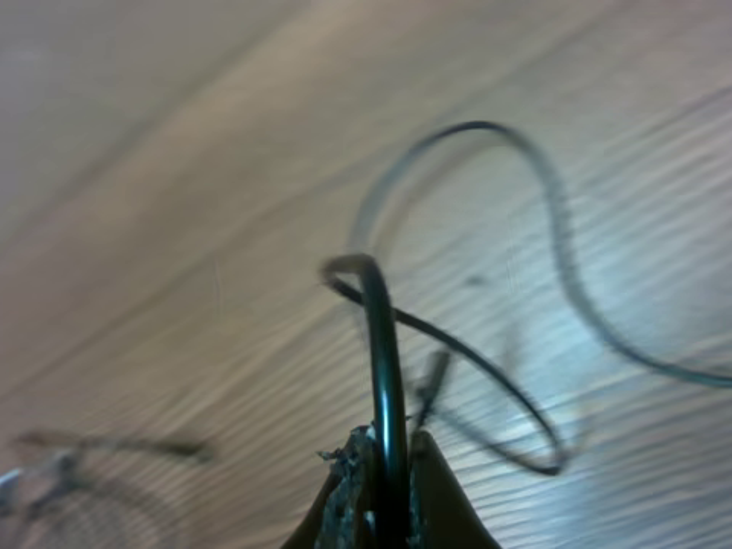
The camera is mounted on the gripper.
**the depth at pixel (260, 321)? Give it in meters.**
0.391 m.

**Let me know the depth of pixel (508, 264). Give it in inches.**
12.1 in.

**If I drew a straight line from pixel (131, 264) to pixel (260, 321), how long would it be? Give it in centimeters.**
16.0 cm.

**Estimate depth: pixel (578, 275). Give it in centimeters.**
28.7 cm.

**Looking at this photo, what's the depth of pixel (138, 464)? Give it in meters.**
0.428 m.

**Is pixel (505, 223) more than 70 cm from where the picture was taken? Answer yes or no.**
No.

